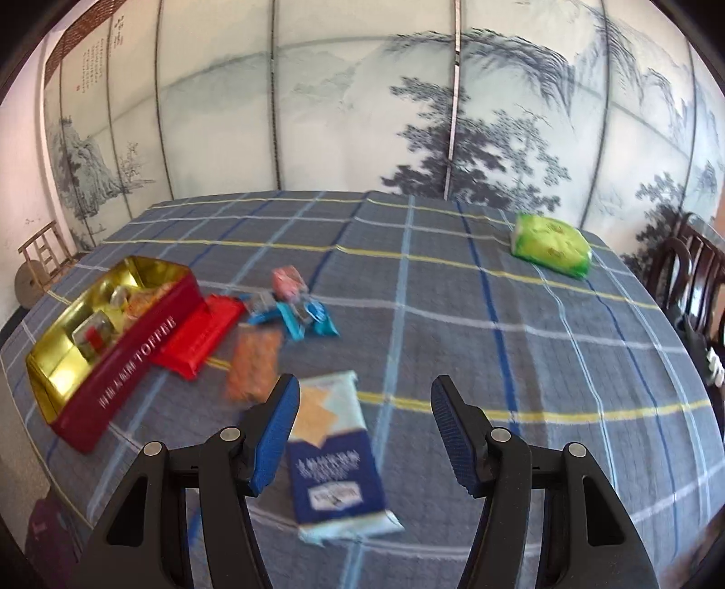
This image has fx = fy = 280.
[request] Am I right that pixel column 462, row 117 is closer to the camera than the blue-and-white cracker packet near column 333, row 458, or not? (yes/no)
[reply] No.
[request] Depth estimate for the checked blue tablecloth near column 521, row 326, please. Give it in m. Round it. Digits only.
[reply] 0.27
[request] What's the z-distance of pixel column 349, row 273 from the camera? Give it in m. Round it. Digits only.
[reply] 0.34
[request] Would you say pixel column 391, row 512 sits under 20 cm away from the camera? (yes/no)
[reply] Yes.
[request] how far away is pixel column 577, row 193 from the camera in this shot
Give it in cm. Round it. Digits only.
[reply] 62
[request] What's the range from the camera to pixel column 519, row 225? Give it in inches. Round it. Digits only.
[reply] 15
